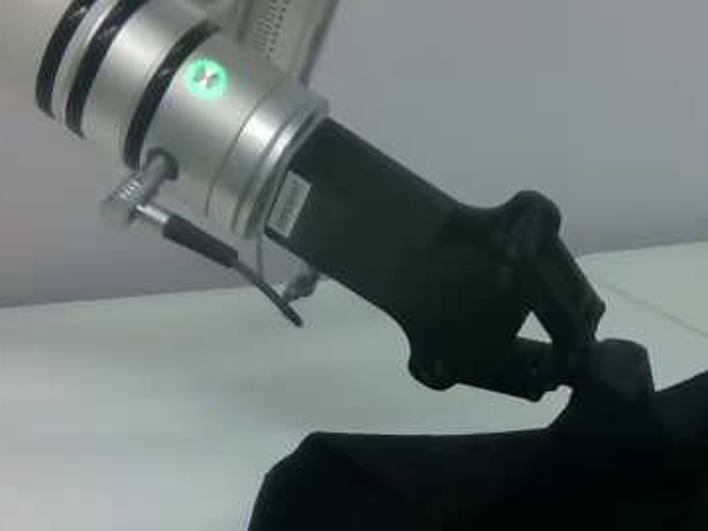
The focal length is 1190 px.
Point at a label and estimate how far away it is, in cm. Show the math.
Pixel: (295, 191)
Endpoints: (277, 232), (300, 177)
Size in pixels = sqrt((300 - 277)^2 + (232 - 177)^2) = 60 px
Real size ≈ 2.1 cm
Distance from the camera = focal length * real size / size in pixels = 1190 * 2.1 / 60 = 41.6 cm
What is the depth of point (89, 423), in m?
0.54
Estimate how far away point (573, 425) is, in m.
0.47
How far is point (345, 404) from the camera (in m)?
0.57
